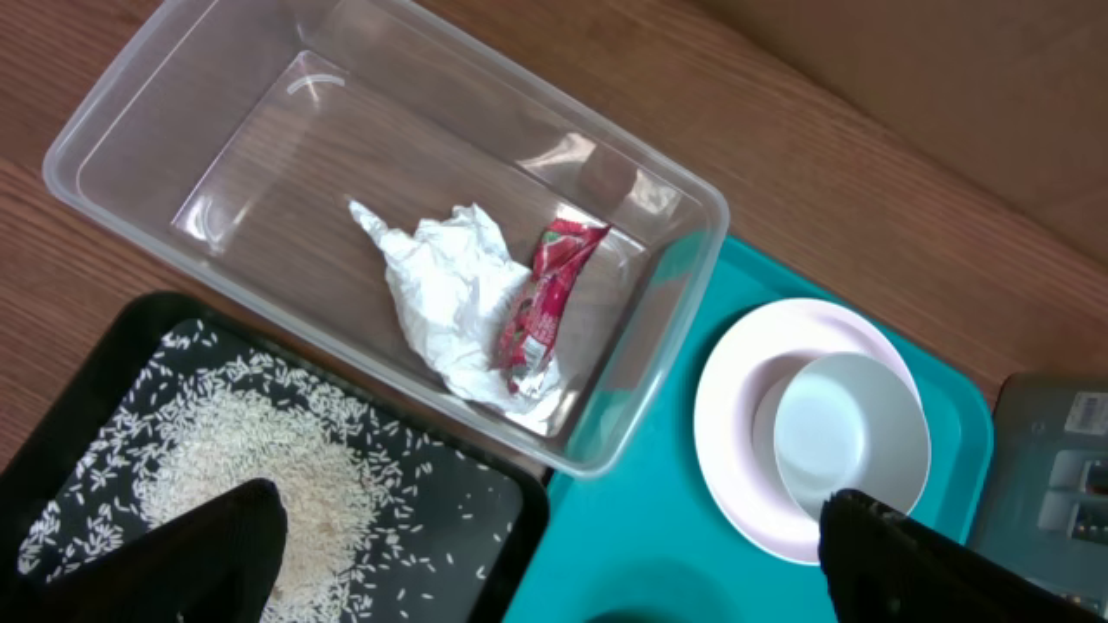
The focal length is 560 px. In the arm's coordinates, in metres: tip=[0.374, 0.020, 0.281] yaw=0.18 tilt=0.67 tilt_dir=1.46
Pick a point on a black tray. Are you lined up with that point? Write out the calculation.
Black tray: pixel (37, 475)
Where the gripper would land, going straight down: (456, 442)
Error right in the picture ≈ -0.234 m
Error up in the picture ≈ -0.018 m
Picture right, in the arm's axes = (cos(yaw), sin(yaw)) = (cos(0.18), sin(0.18)) = (0.984, 0.179)
Picture up, in the arm's axes = (-sin(yaw), cos(yaw)) = (-0.179, 0.984)
Move = error right * picture right + error up * picture up = -0.234 * (0.984, 0.179) + (-0.018) * (-0.179, 0.984) = (-0.227, -0.060) m
Target = tip + move = (0.374, 0.020) + (-0.227, -0.060) = (0.147, -0.040) m
Length of the move = sqrt((-0.227)^2 + (-0.060)^2) = 0.235 m
Lined up (within 0.02 m)? 0.235 >= 0.02, so no
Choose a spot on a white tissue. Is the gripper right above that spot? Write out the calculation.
White tissue: pixel (456, 277)
Where the gripper would land, going straight down: (456, 442)
Error right in the picture ≈ -0.006 m
Error up in the picture ≈ 0.101 m
Picture right, in the arm's axes = (cos(yaw), sin(yaw)) = (cos(0.18), sin(0.18)) = (0.984, 0.179)
Picture up, in the arm's axes = (-sin(yaw), cos(yaw)) = (-0.179, 0.984)
Move = error right * picture right + error up * picture up = -0.006 * (0.984, 0.179) + 0.101 * (-0.179, 0.984) = (-0.024, 0.098) m
Target = tip + move = (0.374, 0.020) + (-0.024, 0.098) = (0.350, 0.118) m
Length of the move = sqrt((-0.024)^2 + 0.098^2) = 0.101 m
Lined up (within 0.02 m)? 0.101 >= 0.02, so no
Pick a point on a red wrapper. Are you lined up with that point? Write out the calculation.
Red wrapper: pixel (572, 239)
Where the gripper would land, going straight down: (456, 442)
Error right in the picture ≈ 0.074 m
Error up in the picture ≈ 0.139 m
Picture right, in the arm's axes = (cos(yaw), sin(yaw)) = (cos(0.18), sin(0.18)) = (0.984, 0.179)
Picture up, in the arm's axes = (-sin(yaw), cos(yaw)) = (-0.179, 0.984)
Move = error right * picture right + error up * picture up = 0.074 * (0.984, 0.179) + 0.139 * (-0.179, 0.984) = (0.048, 0.150) m
Target = tip + move = (0.374, 0.020) + (0.048, 0.150) = (0.422, 0.170) m
Length of the move = sqrt(0.048^2 + 0.150^2) = 0.157 m
Lined up (within 0.02 m)? 0.157 >= 0.02, so no
